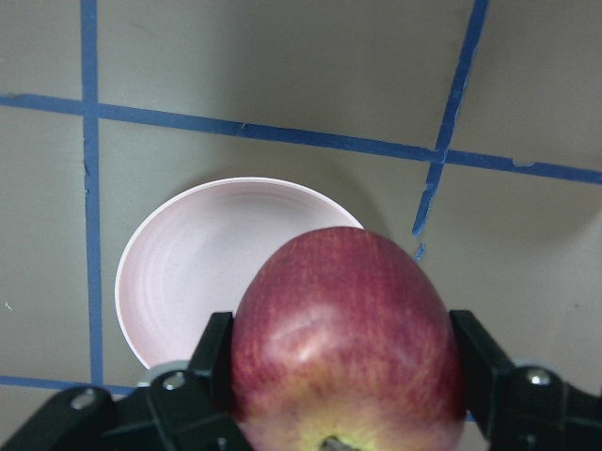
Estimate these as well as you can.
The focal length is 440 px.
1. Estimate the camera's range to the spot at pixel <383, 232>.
332 mm.
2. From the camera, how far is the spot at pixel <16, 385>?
372 mm.
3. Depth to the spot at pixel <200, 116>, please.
294 mm.
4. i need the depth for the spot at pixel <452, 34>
282 mm.
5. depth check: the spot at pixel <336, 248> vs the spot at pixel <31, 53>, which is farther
The spot at pixel <31, 53>.
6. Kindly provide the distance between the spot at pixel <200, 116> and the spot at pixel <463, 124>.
179 mm.
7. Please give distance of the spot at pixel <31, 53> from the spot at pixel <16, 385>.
274 mm.
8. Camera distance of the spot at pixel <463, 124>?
304 mm.
